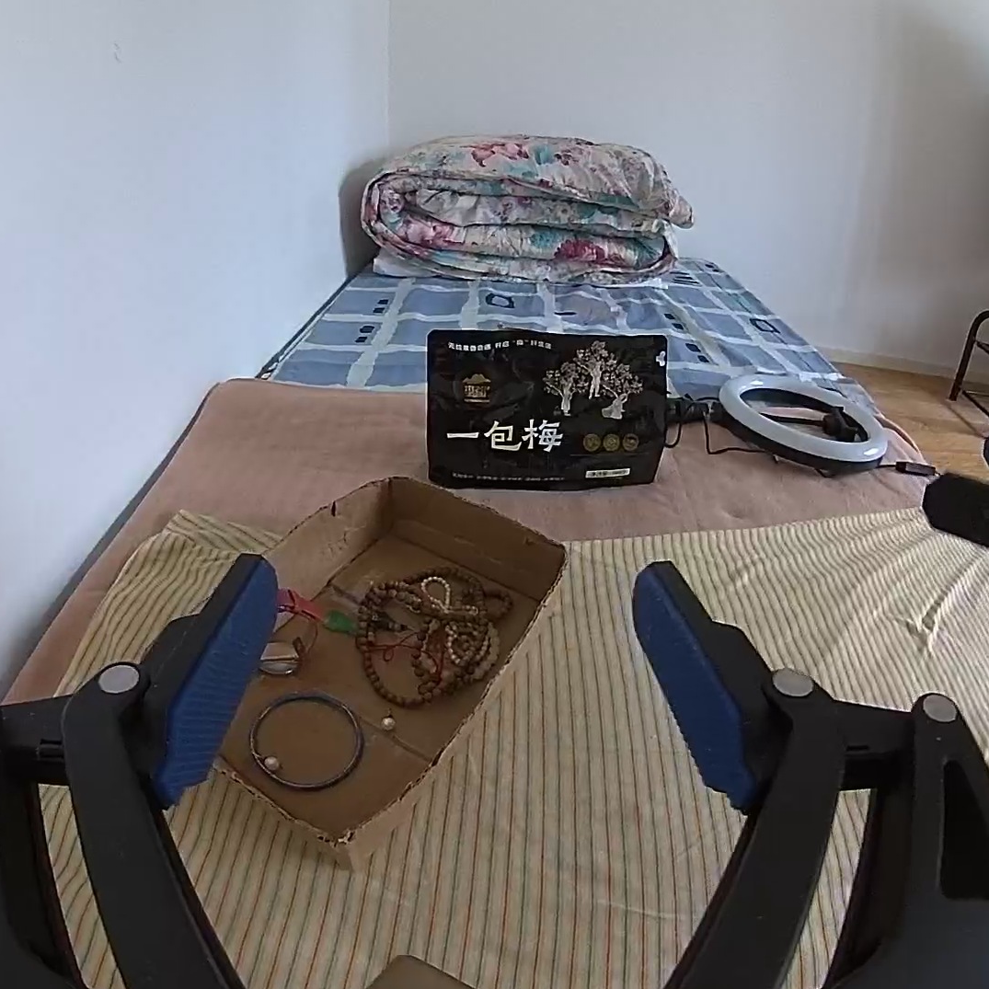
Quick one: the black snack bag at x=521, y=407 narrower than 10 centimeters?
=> nope
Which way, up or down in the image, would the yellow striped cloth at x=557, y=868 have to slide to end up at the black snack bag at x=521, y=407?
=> up
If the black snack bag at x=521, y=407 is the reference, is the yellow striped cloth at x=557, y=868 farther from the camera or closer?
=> closer
